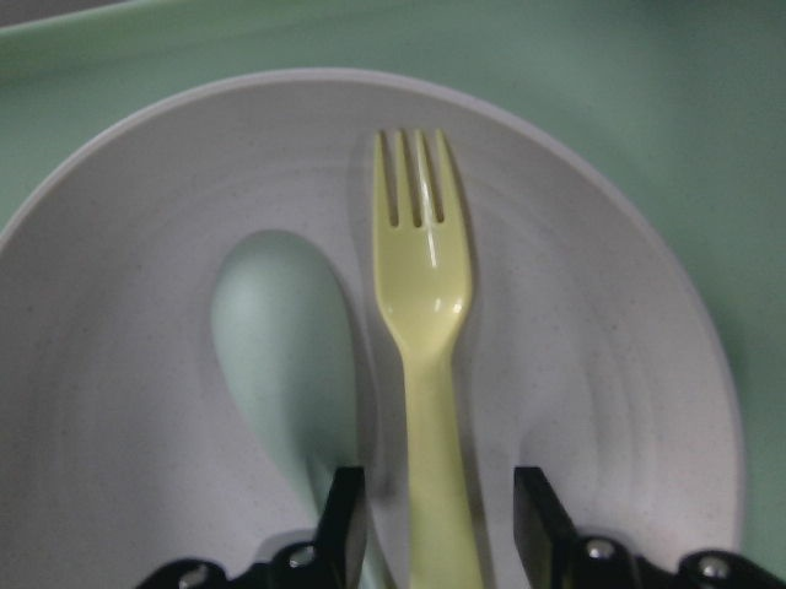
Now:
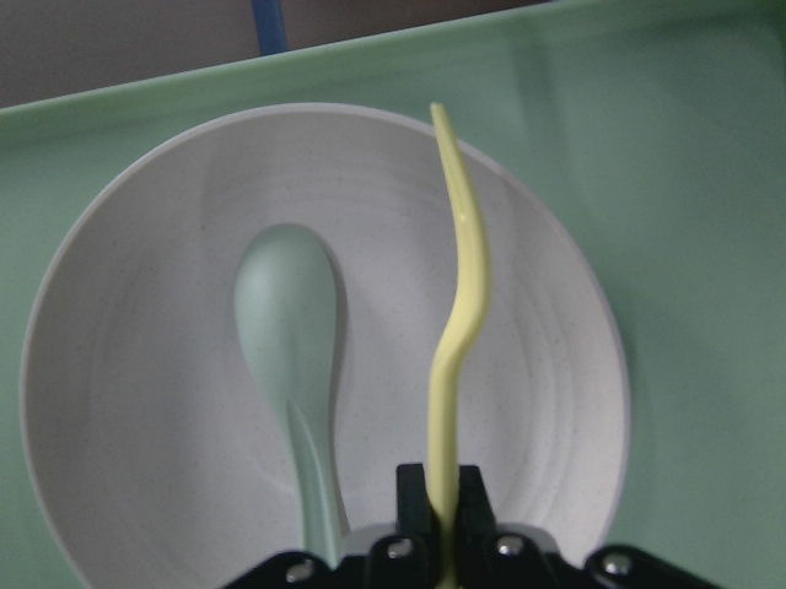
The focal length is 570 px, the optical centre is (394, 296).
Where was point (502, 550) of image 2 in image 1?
on the gripper
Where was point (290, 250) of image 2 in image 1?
[280, 265]
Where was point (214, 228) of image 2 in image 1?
[182, 236]
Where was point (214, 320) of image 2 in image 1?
[185, 352]
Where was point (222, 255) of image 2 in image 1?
[194, 270]
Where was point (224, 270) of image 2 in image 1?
[196, 289]
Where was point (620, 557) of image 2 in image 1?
on the gripper
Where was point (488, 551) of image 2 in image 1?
on the gripper
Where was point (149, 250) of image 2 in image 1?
[99, 265]
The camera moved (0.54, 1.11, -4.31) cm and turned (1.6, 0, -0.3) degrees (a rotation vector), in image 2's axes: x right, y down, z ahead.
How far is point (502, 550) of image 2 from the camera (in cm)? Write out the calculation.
Match in image 1: it moves with the camera, so can't triangulate
Estimated depth ≈ 11.1 cm
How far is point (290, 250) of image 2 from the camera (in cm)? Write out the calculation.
Match in image 1: (280, 265)
Lens distortion: small
Corrected for the turn = (280, 265) rotated by (-1.6, 0, 0.3) degrees = (280, 280)
Disparity in y = 280 - 250 = 30 px
Pixels from centre = 280 - 296 = -16 px
Depth = (focal length · move down - pixels from centre · move ahead) / disparity = (570 · 1.11 - (-16) · (-4.31)) / 30 = (632.7 - 68.96) / 30 = 563.74 / 30 = 18.8 cm
